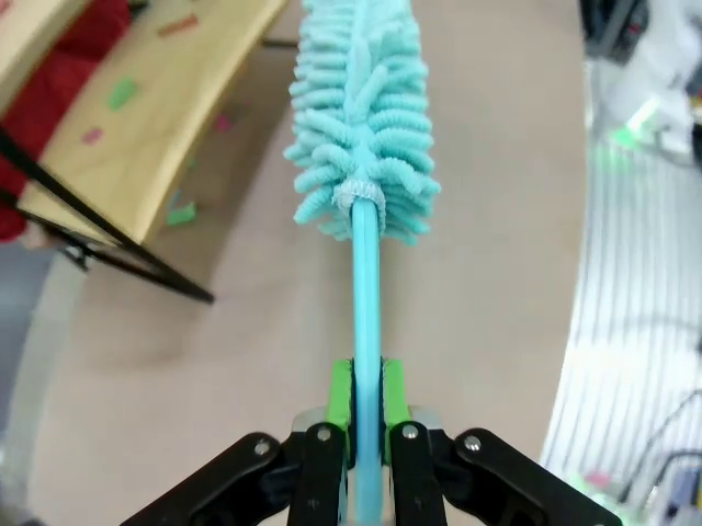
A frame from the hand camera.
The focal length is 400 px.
What's the range from the camera to point (476, 410)? A rough figure will do. Answer in a sentence.
Answer:
The distance between the lens and point (476, 410) is 15 inches.
From the viewpoint of this shot, is point (686, 157) under 10 inches away? True or false?
Answer:
False
How much distance separates the camera from point (33, 170)? A rough figure will do. Answer in a sentence.
Answer:
Along the camera's viewing axis, point (33, 170) is 6 inches out.
From where the camera stands, is point (184, 113) or point (660, 455) closer? Answer in a sentence.
Answer:
Of point (184, 113) and point (660, 455), the shallower in depth is point (184, 113).
What depth does the camera see point (336, 322) at? A rough figure will do. Answer in a sentence.
Answer:
In this image, the depth of point (336, 322) is roughly 16 inches.
Let me know the depth of point (109, 145). A rough figure will do. Answer in a sentence.
Answer:
The distance between the lens and point (109, 145) is 12 inches.
Estimate, in the real 3D scene, the distance from point (476, 410) to point (336, 322). A rough figure will do. Answer in a sentence.
Answer:
The actual distance between point (476, 410) and point (336, 322) is close to 7 inches.
